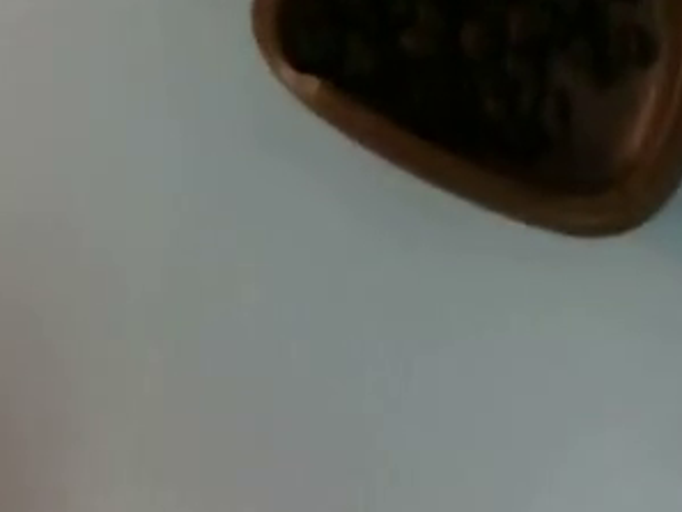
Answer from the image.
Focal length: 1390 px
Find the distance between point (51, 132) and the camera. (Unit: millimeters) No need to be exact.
326 millimeters
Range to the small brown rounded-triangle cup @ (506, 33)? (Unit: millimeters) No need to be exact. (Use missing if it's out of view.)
288 millimeters
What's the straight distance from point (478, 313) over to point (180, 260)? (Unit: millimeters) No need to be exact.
68 millimeters
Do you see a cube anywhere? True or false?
False
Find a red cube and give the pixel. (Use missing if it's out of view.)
missing
